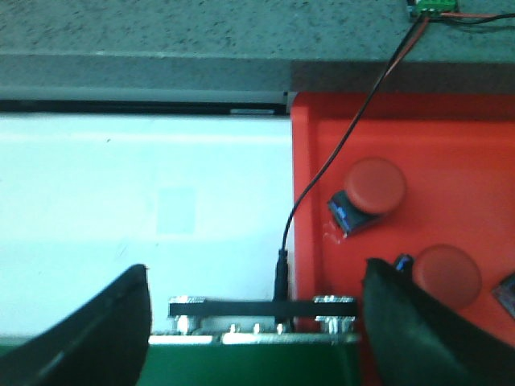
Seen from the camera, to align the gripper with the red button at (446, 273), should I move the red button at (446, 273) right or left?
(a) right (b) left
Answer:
(b) left
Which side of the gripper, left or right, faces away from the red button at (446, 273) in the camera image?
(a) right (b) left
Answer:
(b) left
